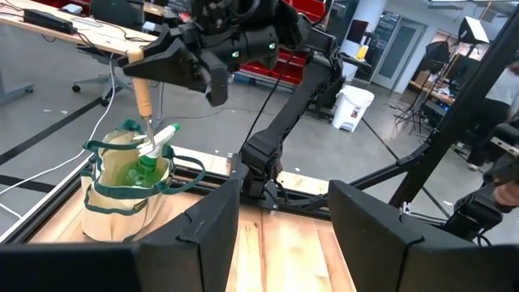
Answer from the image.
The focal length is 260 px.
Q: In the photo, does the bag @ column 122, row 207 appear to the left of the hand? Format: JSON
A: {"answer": true}
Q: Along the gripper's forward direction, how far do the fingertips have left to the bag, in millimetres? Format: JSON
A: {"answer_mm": 236}
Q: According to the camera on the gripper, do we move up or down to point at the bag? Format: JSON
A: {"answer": "down"}
